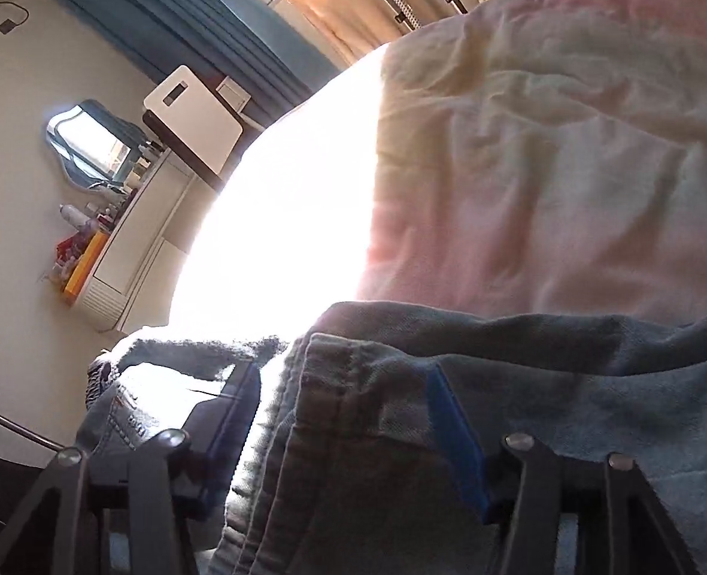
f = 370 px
Question: The spot at column 573, row 303 is how far from the camera?
Answer: 153 millimetres

Question: Measure how far the spot at column 214, row 18 and the spot at column 164, row 338 are from each other.
Answer: 1540 millimetres

Question: I want to know how far the spot at column 214, row 18 is from the camera.
Answer: 1166 millimetres

Question: distance from camera to the spot at column 137, row 160?
Answer: 1323 millimetres

Question: Depth check: which is nearer the camera, the spot at column 173, row 97 or the spot at column 576, row 46?
Answer: The spot at column 576, row 46

